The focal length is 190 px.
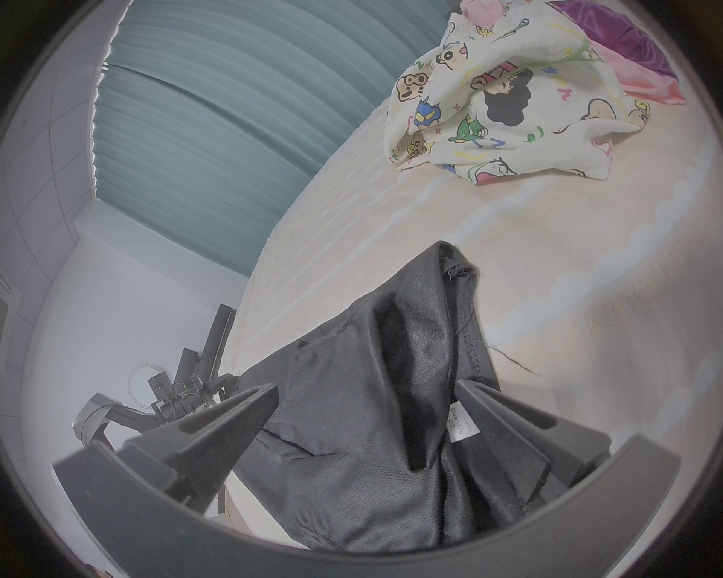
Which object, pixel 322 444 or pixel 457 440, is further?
pixel 322 444

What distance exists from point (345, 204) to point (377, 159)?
11.5 cm

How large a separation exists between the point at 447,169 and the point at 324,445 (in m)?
0.282

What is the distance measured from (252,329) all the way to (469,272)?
585 millimetres

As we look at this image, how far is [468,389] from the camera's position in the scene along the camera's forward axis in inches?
2.94

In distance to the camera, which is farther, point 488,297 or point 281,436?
point 281,436

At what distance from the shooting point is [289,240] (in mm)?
654

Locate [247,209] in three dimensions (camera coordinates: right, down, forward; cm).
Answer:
(-108.4, -75.7, 162.7)

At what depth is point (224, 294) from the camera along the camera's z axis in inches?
83.51

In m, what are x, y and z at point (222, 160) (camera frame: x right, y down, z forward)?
(-1.137, -1.047, 1.203)

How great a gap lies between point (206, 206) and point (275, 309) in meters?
1.933

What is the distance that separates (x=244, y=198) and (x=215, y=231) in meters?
0.620

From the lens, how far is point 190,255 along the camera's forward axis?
75.73 inches

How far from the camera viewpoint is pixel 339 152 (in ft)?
2.628

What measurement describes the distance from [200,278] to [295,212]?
197.6cm

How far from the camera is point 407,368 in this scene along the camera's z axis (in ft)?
0.389

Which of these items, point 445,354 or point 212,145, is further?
point 212,145

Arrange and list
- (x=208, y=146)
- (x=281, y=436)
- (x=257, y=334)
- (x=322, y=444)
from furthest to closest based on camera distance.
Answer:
(x=208, y=146) → (x=257, y=334) → (x=281, y=436) → (x=322, y=444)

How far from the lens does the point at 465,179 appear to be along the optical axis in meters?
0.149

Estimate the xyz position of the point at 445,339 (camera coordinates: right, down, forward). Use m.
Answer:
(0.049, 0.030, 0.107)

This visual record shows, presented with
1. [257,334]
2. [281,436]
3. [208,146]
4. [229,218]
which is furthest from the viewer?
[229,218]

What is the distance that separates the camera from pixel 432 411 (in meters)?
0.093

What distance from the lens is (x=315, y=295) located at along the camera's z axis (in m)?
0.282
